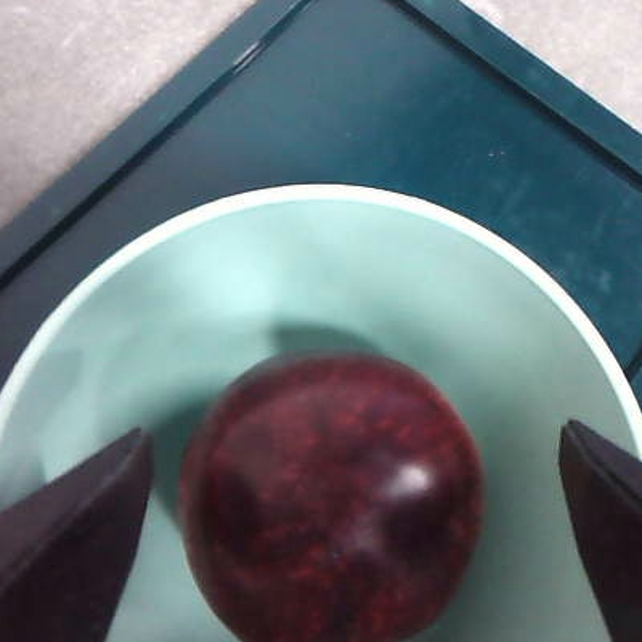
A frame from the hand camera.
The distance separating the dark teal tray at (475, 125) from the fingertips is 13.0 centimetres.
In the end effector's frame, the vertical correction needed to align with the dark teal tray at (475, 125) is 3.4 centimetres up.
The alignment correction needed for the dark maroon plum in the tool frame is 0.5 centimetres left and 1.1 centimetres down.
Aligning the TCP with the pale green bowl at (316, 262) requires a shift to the left.
